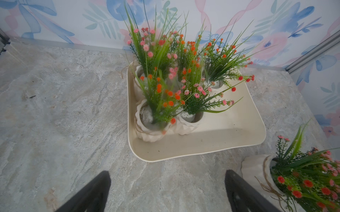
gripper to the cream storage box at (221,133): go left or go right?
Right
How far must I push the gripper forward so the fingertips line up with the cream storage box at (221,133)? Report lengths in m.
About 0.236 m
